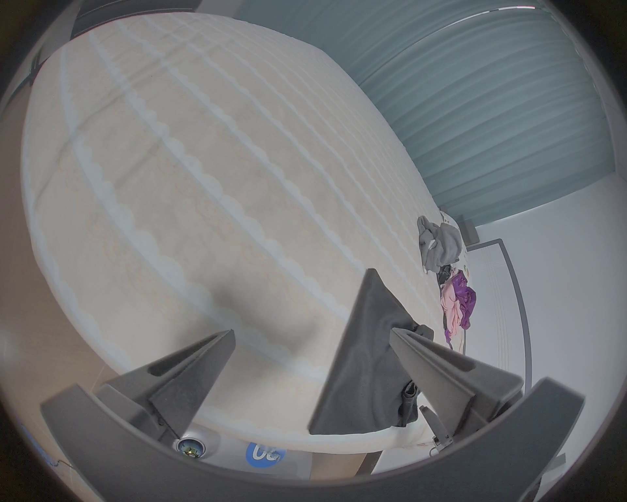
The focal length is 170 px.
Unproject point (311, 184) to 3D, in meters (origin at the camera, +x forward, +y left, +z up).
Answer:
(0.223, 0.003, 0.091)

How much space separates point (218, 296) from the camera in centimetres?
12.0

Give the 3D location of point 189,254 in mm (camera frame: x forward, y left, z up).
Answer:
(113, 95, -2)

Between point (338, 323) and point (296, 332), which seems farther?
point (338, 323)

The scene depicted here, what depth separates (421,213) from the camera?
0.631 m

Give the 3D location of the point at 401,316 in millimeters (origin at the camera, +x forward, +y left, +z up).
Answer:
(263, -153, -112)

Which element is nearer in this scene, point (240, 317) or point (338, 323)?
point (240, 317)

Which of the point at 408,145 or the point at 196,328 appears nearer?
the point at 196,328

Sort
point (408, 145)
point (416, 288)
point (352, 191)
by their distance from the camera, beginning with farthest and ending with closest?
point (408, 145)
point (416, 288)
point (352, 191)

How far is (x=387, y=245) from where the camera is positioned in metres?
0.324

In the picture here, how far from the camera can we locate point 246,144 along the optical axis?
172 millimetres

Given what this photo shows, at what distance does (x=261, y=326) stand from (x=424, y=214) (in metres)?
0.787

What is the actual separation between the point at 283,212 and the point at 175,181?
110mm

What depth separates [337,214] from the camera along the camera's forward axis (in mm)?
243

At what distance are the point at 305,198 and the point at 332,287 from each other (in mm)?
116

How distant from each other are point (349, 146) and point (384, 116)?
1268 millimetres

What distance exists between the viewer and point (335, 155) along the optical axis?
0.290 metres

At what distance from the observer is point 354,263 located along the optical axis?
0.785ft

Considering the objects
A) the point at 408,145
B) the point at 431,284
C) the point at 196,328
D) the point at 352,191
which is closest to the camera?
the point at 196,328

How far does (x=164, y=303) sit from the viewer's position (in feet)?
0.306

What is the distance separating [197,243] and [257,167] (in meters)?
0.108

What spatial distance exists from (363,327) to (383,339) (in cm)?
5.5

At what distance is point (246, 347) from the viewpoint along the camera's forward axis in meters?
0.122
